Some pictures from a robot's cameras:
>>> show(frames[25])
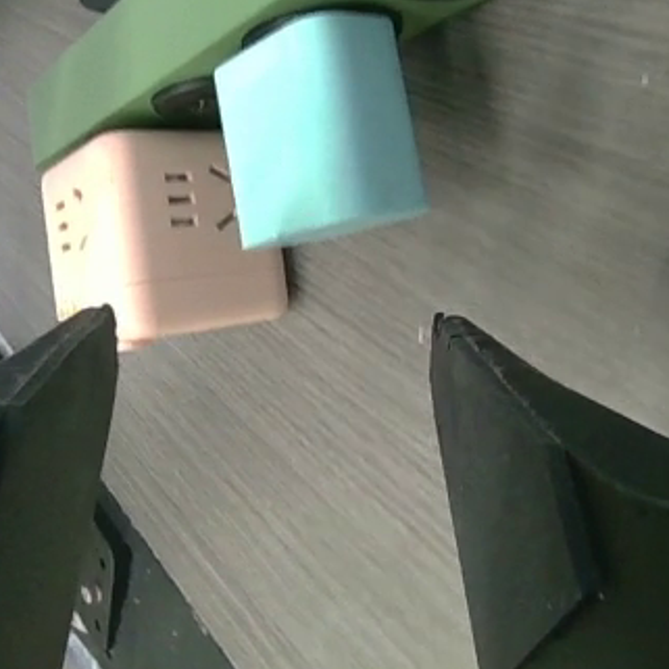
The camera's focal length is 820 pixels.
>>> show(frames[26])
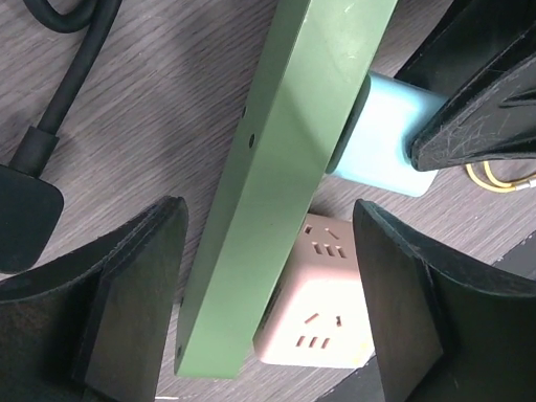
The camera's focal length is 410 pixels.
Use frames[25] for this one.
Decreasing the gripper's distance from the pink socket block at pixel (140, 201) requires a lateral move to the left.
